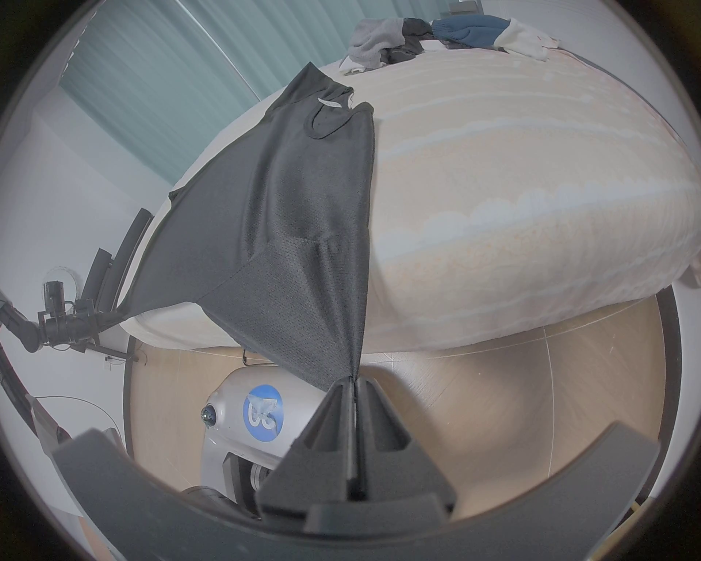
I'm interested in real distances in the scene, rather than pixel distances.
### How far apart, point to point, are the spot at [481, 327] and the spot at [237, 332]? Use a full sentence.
The segment joining the spot at [481, 327] and the spot at [237, 332] has a length of 220 millimetres.

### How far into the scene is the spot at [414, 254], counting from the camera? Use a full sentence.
The camera is separated from the spot at [414, 254] by 99 millimetres.

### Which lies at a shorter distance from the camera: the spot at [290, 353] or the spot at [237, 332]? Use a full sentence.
The nearer to the camera, of the spot at [290, 353] and the spot at [237, 332], is the spot at [290, 353].

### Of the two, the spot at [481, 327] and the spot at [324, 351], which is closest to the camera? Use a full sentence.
In the comparison between the spot at [481, 327] and the spot at [324, 351], the closer to the camera is the spot at [324, 351].

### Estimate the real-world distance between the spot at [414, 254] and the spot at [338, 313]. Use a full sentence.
The distance separating the spot at [414, 254] and the spot at [338, 313] is roughly 54 millimetres.

